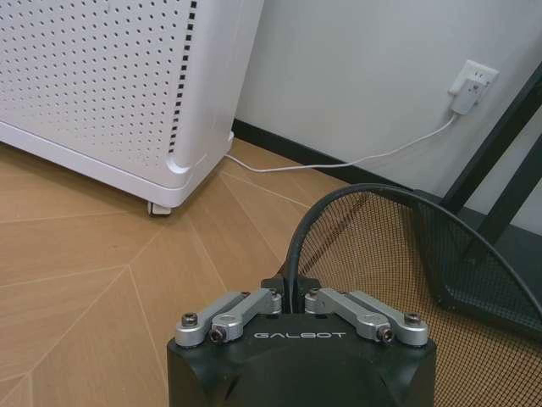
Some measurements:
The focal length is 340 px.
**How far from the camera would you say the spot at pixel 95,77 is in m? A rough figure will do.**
0.52

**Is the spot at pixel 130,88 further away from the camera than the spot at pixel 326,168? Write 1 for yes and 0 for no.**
0

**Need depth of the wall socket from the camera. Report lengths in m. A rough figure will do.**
0.84

